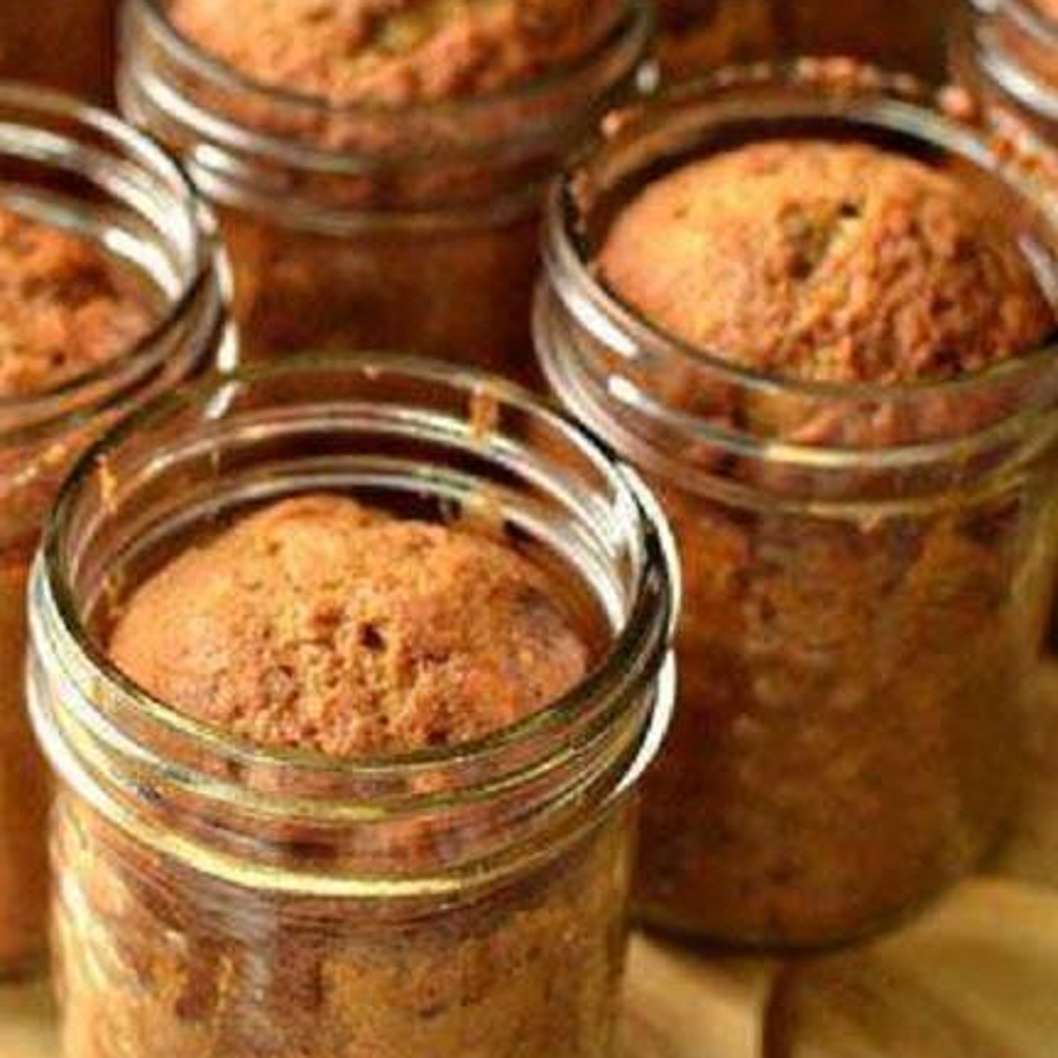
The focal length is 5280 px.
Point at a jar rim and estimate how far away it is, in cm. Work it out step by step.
Location: (378, 770)
Edge pixels: (35, 569), (677, 613)
Apparent span = √((677 − 35)² + (613 − 569)²) = 644 px
Physical span ≈ 8.6 cm
Distance = focal length × physical span / apparent span = 5280 × 8.6 / 644 = 70.5 cm
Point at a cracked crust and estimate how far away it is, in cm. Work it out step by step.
Location: (351, 633)
Edge pixels: (116, 628), (581, 637)
Apparent span = √((581 − 116)² + (637 − 628)²) = 465 px
Physical span ≈ 6.3 cm
Distance = focal length × physical span / apparent span = 5280 × 6.3 / 465 = 71.5 cm
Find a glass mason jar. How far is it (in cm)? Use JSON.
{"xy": [346, 897], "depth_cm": 69.6}
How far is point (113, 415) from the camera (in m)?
0.76
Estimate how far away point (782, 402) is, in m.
0.75
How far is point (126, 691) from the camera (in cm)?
69.8
